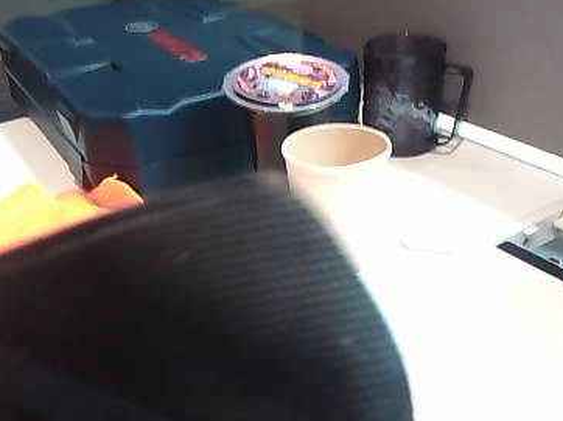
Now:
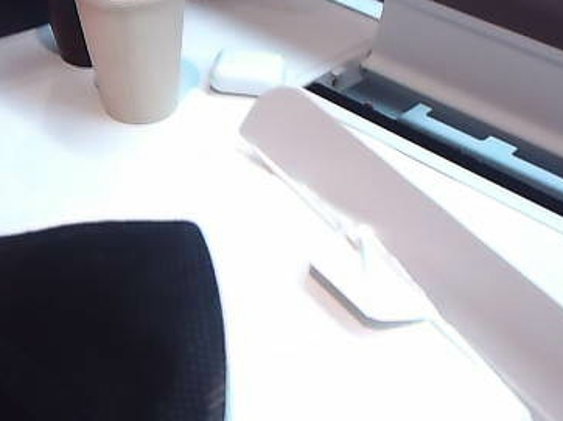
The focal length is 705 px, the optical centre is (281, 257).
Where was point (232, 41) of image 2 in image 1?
[424, 200]
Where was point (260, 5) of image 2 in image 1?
[448, 165]
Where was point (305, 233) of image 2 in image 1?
[502, 398]
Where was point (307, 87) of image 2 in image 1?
[500, 247]
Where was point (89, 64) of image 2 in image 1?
hidden
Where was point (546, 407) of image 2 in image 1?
out of view
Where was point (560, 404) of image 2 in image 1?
out of view
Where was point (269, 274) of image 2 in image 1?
out of view
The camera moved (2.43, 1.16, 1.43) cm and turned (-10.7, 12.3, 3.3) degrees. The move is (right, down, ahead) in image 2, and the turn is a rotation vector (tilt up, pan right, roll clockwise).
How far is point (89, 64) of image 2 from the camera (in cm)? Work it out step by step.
Same point in image 1: hidden, so can't triangulate
Depth ≈ 54.0 cm
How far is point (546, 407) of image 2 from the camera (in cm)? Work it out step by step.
Same point in image 1: out of view, so can't triangulate
Depth ≈ 33.4 cm
